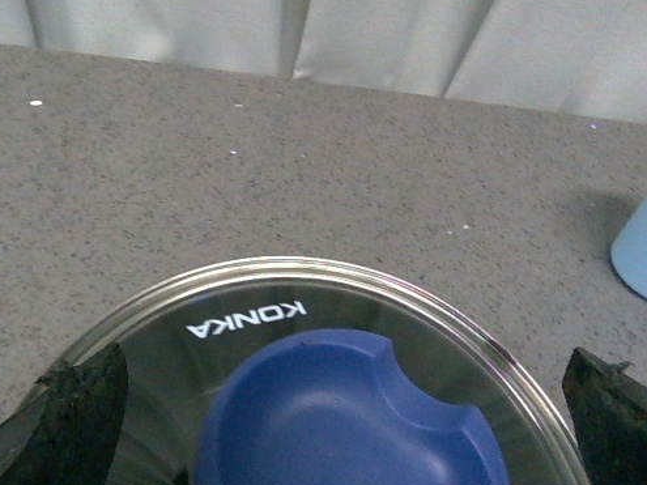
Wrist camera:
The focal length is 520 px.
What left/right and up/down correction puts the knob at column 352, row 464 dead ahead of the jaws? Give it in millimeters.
right 1, down 15
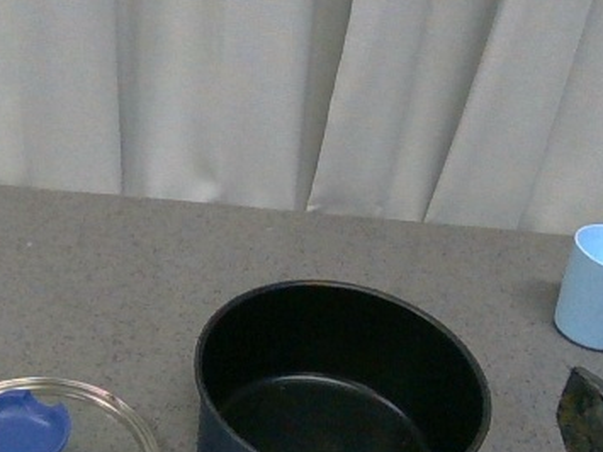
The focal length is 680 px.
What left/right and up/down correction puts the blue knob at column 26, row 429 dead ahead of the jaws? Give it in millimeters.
left 113, down 207
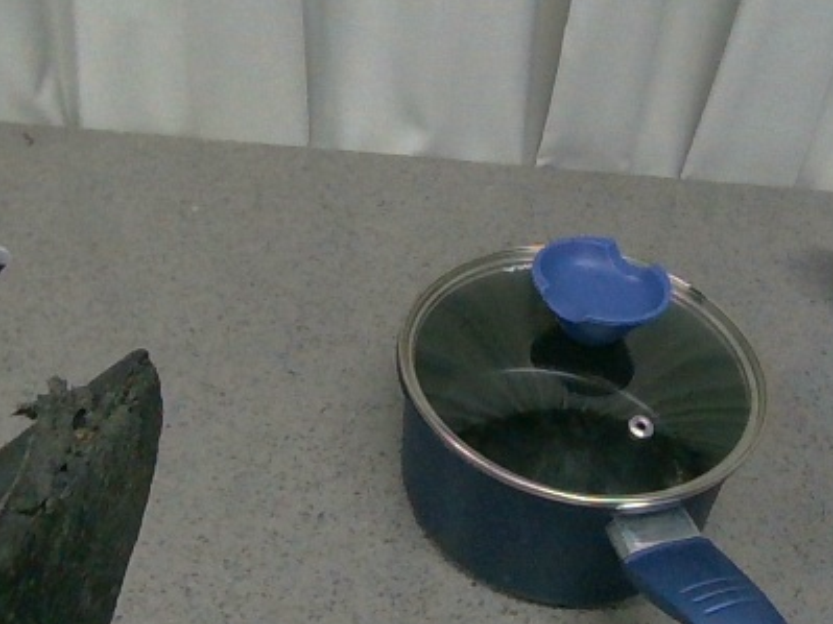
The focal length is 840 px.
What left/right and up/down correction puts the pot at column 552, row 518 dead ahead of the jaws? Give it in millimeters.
right 40, down 197
